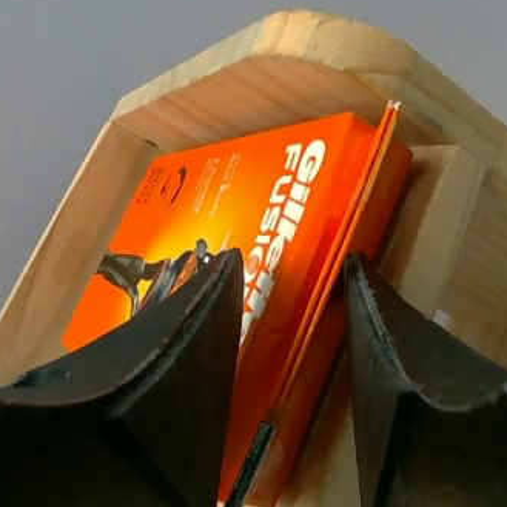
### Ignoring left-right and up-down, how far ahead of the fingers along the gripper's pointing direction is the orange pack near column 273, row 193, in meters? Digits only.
0.03

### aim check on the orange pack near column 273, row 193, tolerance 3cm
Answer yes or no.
Yes

